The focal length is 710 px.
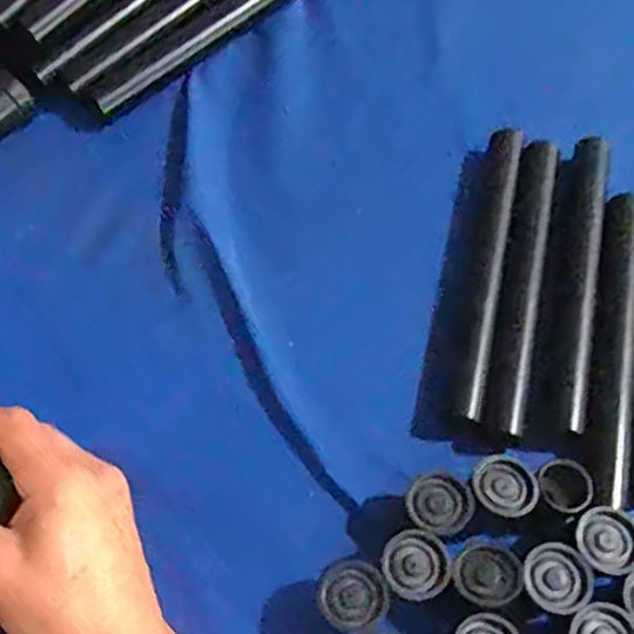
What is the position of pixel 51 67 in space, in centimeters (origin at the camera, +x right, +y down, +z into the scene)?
(-18.8, -17.3, 51.8)

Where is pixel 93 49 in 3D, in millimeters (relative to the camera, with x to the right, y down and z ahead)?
(-161, -189, 530)

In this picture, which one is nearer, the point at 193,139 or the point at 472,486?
the point at 472,486

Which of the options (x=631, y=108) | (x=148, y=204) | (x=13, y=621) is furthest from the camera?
(x=631, y=108)

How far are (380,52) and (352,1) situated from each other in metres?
0.049

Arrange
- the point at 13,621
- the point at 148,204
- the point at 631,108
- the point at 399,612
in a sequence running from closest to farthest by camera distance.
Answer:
1. the point at 13,621
2. the point at 399,612
3. the point at 148,204
4. the point at 631,108

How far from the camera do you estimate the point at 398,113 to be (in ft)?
1.847

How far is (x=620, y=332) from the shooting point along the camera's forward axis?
0.440 m

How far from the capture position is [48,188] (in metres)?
0.485

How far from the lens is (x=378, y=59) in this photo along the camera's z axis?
22.66 inches

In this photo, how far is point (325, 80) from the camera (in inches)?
22.29

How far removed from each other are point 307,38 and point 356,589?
421 millimetres

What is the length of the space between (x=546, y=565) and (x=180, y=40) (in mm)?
438

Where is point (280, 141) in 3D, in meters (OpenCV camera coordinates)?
(-0.028, -0.127, 0.540)

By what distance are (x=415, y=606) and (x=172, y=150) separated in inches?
13.53

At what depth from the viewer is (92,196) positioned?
485mm

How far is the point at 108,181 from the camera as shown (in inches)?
19.43

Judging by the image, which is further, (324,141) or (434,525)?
(324,141)

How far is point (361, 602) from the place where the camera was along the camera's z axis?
13.55 inches

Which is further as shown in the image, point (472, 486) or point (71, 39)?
point (71, 39)

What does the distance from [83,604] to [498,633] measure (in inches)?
7.89

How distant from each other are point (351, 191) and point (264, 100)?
0.096 meters

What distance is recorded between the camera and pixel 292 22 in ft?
1.903
